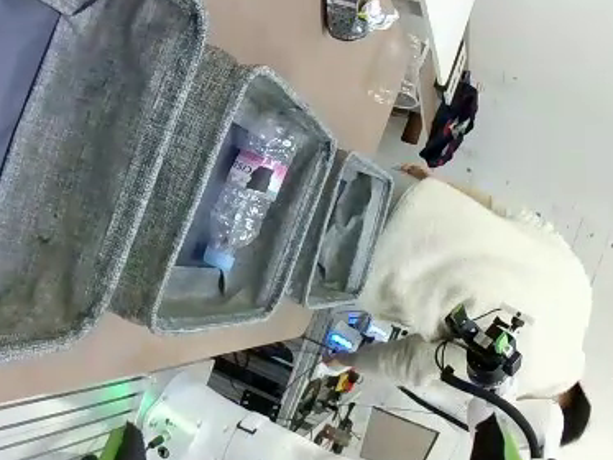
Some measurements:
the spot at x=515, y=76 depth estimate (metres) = 3.57
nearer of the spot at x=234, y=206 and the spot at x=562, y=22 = spot at x=234, y=206
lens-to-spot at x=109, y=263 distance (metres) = 0.35
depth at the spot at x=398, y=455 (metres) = 2.75
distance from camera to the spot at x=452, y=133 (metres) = 2.69
